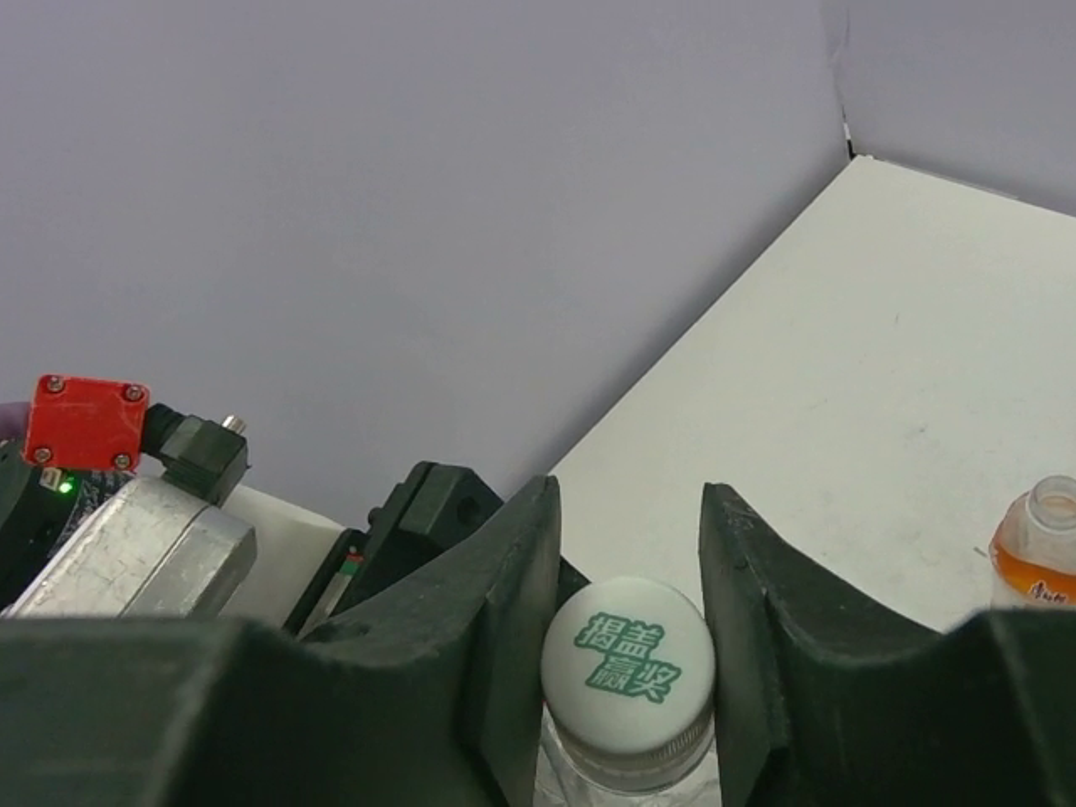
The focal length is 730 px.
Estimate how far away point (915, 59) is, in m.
0.73
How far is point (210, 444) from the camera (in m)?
0.15
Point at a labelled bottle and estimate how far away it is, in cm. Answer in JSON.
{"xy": [1051, 545], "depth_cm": 38.2}
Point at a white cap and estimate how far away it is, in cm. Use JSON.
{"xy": [626, 659], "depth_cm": 11.5}
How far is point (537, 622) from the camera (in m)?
0.12
